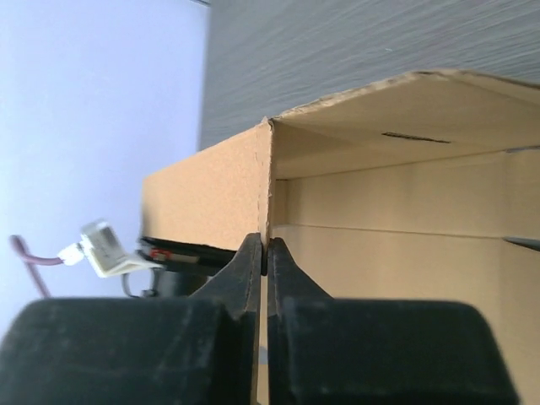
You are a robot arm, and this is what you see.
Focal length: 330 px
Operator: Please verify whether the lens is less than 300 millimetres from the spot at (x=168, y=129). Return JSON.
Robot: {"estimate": false}
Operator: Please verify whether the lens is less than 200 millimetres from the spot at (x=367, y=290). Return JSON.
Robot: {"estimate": false}
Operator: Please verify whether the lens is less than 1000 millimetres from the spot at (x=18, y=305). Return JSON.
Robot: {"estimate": true}
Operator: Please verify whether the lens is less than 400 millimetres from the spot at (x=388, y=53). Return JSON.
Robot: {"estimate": true}
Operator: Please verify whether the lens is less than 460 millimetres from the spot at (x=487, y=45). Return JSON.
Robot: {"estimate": true}
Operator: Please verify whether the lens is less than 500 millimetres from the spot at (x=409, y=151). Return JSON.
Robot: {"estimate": true}
